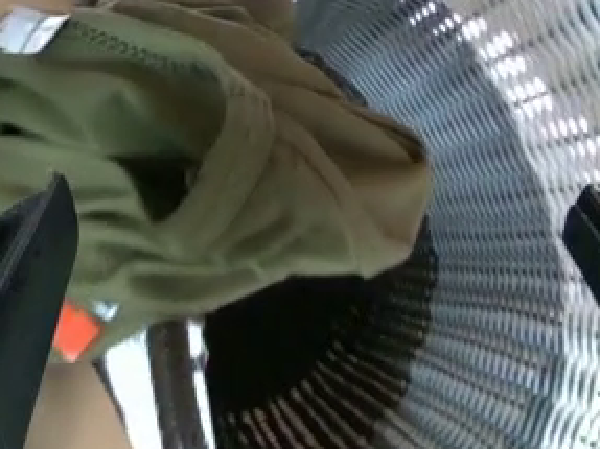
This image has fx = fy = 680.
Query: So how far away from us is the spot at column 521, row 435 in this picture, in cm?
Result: around 42.7 centimeters
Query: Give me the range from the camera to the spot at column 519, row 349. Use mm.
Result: around 455 millimeters
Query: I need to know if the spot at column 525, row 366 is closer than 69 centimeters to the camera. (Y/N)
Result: Y
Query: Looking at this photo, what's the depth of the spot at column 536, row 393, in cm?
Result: around 43.4 centimeters
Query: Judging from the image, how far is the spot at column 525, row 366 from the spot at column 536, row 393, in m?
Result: around 0.020 meters
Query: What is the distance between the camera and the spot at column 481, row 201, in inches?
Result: around 19.3 inches
